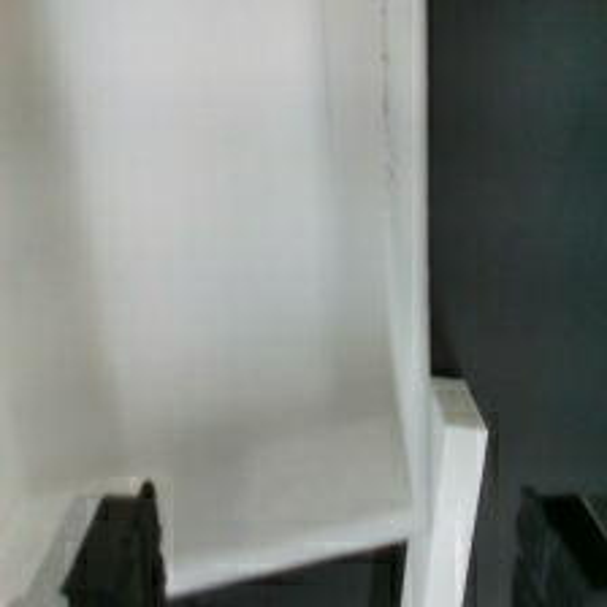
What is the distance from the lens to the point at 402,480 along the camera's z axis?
0.242m

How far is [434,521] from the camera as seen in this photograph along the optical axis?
0.708ft

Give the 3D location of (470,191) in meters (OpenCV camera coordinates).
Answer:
(0.080, -0.030, 0.213)

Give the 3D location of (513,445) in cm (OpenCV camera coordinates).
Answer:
(11.5, 4.6, 24.1)

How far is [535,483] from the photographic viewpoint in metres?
0.247

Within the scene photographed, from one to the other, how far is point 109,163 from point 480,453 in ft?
0.634

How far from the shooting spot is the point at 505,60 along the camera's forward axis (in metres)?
0.201

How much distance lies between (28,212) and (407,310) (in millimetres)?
188

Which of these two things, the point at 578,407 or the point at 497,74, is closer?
the point at 497,74

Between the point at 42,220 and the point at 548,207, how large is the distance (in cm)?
24.9

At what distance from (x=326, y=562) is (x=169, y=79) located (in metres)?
0.171

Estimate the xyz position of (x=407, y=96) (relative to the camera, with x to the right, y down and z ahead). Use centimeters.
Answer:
(4.7, -5.3, 20.0)

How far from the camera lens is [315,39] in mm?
198

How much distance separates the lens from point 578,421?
0.788ft

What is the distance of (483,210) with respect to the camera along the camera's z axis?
0.215m

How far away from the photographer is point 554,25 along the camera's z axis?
0.199m

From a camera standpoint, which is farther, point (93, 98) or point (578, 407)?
point (578, 407)

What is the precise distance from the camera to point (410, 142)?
0.672 ft

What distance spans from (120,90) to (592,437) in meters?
0.269

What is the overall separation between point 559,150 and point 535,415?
0.082m
